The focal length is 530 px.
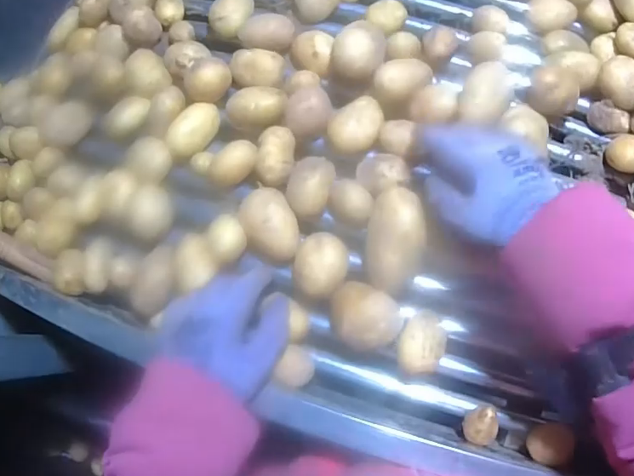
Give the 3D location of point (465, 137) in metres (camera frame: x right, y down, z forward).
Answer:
(0.107, -0.075, 0.369)

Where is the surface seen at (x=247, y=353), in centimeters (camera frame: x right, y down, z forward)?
(-5.2, 8.4, 37.8)

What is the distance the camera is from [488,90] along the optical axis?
42.0 cm

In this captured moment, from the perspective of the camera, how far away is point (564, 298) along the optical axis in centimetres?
27.2

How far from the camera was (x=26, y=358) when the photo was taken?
0.476 m

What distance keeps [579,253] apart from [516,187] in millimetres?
72

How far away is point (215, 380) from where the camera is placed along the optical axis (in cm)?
35.8

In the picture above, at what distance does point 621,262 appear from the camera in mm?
250

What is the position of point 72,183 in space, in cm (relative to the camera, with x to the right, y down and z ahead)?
(-24.9, -5.7, 48.8)

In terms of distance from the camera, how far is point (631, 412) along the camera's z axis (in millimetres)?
240

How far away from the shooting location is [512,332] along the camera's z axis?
15.41 inches

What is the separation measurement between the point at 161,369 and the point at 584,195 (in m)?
0.306

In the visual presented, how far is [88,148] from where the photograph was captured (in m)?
0.487

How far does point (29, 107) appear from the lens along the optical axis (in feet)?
1.674
